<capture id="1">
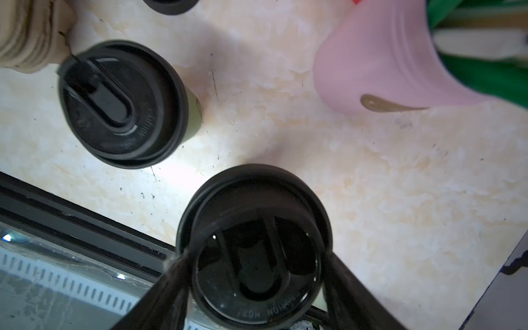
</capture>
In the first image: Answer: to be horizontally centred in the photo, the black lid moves right.
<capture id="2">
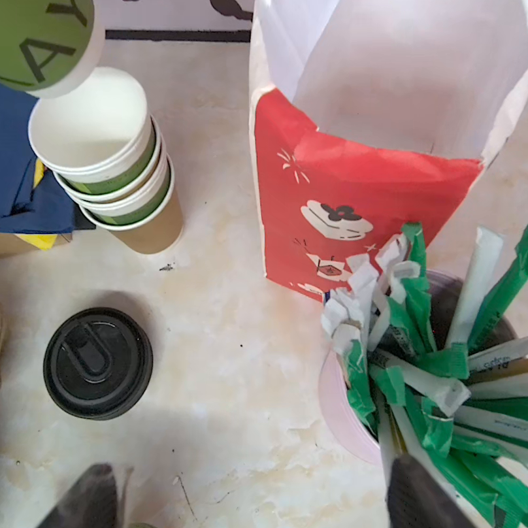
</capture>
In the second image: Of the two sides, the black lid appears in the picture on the left.
